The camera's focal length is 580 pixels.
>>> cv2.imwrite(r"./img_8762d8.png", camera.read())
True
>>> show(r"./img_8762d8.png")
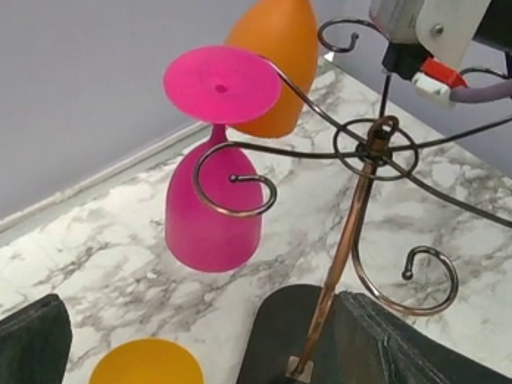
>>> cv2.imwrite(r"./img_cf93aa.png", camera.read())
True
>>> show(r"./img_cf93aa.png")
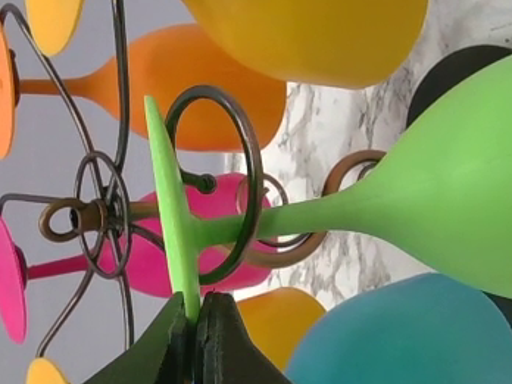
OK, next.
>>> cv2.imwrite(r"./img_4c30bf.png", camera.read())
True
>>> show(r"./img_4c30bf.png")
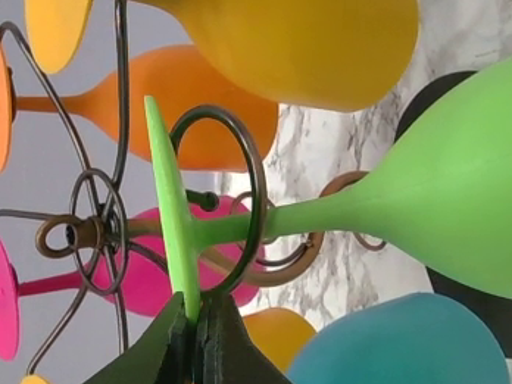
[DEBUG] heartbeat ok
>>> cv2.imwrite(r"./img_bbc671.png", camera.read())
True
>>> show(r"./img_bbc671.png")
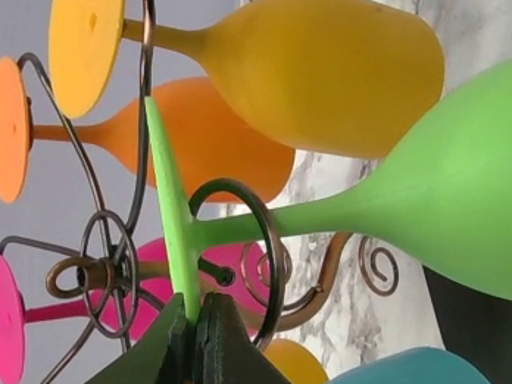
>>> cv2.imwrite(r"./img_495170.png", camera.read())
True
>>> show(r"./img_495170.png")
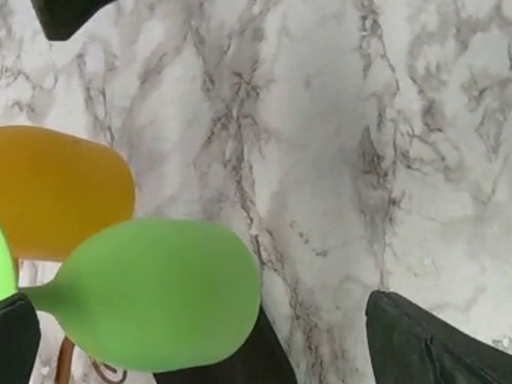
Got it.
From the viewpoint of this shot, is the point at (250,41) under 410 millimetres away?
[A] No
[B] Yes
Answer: A
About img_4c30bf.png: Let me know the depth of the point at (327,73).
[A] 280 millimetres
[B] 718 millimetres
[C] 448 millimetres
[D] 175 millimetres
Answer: A
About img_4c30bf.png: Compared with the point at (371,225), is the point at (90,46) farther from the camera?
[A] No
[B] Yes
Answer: B
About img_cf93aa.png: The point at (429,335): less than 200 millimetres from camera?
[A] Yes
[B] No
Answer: B
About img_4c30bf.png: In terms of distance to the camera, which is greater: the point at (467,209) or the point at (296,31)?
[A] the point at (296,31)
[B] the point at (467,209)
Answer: A
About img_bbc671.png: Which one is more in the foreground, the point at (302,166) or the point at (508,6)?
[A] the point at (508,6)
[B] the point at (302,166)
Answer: A
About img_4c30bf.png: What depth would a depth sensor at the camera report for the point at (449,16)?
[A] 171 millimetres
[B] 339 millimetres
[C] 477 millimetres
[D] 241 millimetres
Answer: C
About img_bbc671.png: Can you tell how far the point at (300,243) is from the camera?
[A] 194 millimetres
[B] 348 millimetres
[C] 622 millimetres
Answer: C
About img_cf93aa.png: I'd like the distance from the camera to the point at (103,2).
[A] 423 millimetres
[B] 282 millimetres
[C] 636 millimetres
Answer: C
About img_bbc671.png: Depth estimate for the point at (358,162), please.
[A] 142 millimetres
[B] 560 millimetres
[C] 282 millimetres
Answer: B
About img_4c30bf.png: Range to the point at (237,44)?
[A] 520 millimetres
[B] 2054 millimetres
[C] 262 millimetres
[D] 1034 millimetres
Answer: C
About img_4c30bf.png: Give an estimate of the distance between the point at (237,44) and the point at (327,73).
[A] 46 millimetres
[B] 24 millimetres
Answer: A
